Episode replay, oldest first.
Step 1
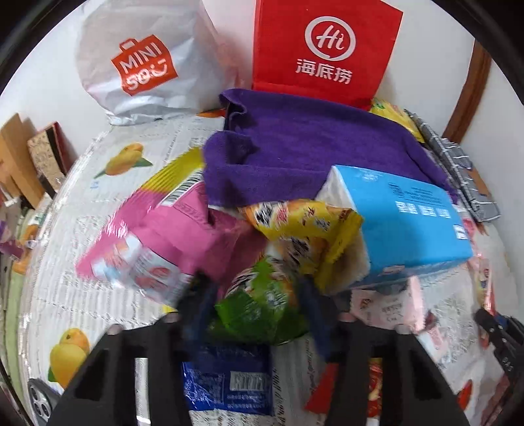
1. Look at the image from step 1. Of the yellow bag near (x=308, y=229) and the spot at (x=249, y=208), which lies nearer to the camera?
the yellow bag near (x=308, y=229)
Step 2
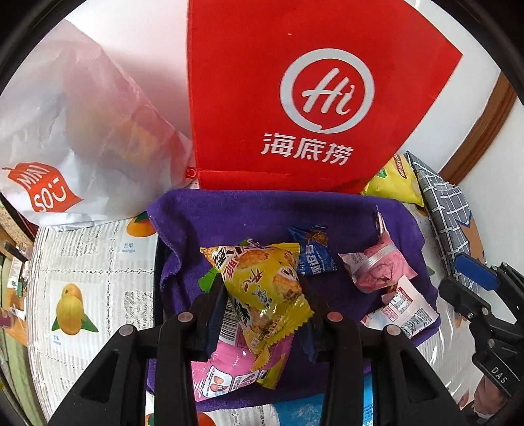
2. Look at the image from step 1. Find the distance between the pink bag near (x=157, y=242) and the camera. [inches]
about 3.2 in
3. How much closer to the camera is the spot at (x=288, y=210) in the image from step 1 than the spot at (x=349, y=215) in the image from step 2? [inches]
4.9 in
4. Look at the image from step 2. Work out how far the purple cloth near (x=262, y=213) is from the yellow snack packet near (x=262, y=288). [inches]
about 5.8 in
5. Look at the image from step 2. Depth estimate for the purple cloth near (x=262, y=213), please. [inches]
about 9.0 in
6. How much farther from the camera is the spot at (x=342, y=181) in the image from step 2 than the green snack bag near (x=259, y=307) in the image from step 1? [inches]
5.1 in
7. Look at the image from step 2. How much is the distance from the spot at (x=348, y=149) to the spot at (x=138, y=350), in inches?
about 9.1 in
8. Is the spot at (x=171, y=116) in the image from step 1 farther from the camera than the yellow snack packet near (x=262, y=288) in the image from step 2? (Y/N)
Y
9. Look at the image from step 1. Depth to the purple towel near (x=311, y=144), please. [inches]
about 9.6 in
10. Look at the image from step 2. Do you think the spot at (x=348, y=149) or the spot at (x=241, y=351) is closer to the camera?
the spot at (x=241, y=351)
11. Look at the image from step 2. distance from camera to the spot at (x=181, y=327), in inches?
about 2.7 in
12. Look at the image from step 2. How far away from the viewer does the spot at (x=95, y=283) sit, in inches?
about 6.6 in
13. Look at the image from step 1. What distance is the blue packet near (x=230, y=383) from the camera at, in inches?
about 3.5 in
